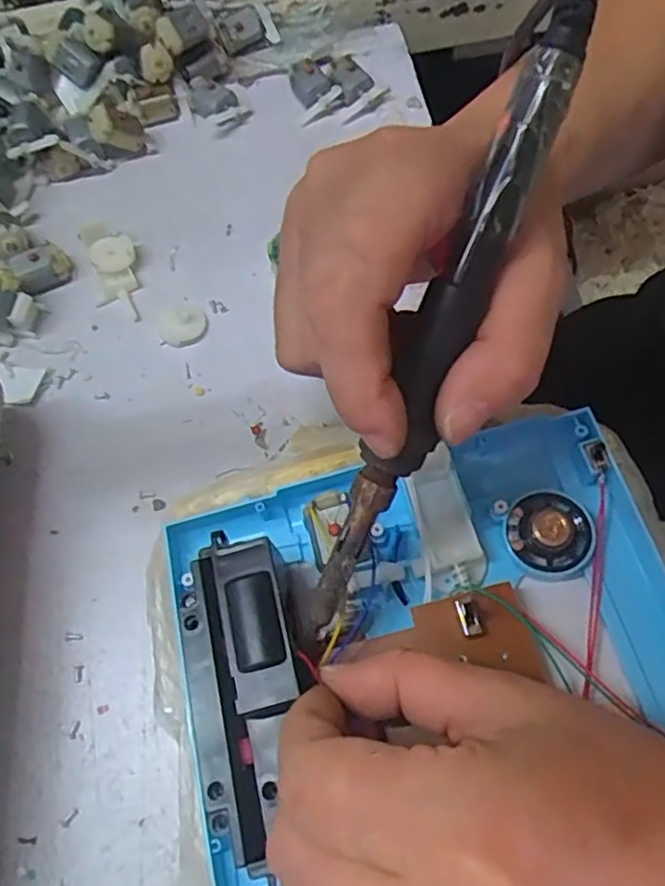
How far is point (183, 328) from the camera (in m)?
0.325
